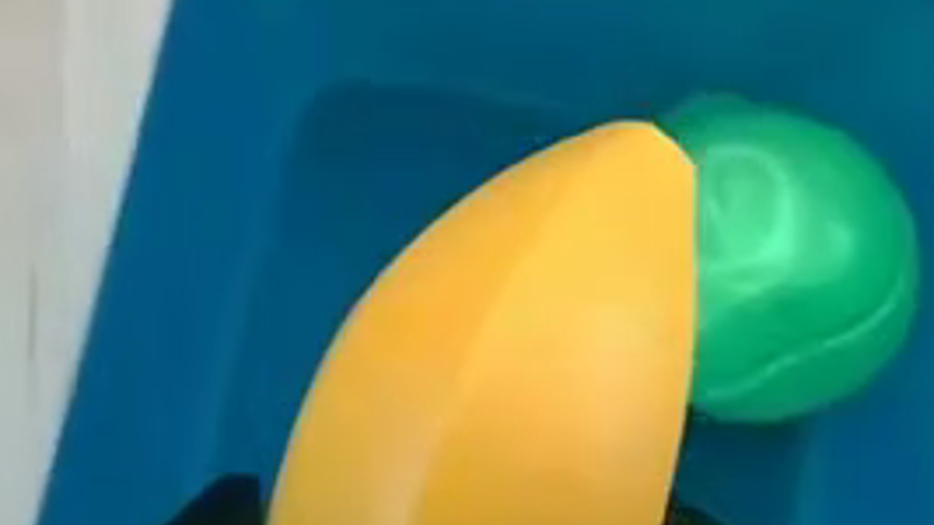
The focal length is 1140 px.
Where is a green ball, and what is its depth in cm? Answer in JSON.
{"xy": [795, 302], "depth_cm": 16.4}
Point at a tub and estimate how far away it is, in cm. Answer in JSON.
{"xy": [243, 215], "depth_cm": 20.8}
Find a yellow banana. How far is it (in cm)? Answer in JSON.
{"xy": [473, 477], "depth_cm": 7.8}
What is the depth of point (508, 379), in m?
0.08
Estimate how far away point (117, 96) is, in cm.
22.4
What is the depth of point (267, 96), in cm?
20.2
